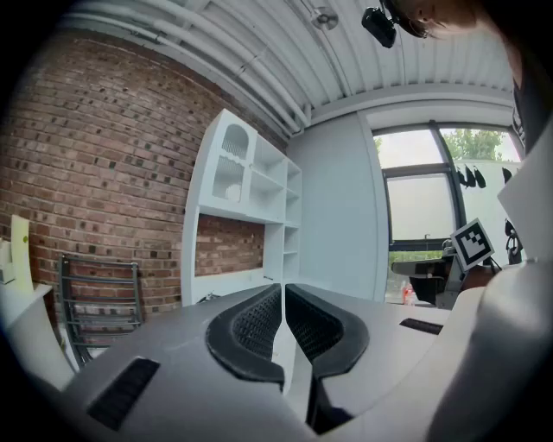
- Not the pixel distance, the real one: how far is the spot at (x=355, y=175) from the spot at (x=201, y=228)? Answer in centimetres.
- 150.2 cm
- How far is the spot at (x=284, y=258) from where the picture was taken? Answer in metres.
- 1.389 m
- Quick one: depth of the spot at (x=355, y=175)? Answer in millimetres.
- 1234 mm
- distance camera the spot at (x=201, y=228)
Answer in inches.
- 34.0 in
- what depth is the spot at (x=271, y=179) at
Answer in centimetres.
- 102.6 cm
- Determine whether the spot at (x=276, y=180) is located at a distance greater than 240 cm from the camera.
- no
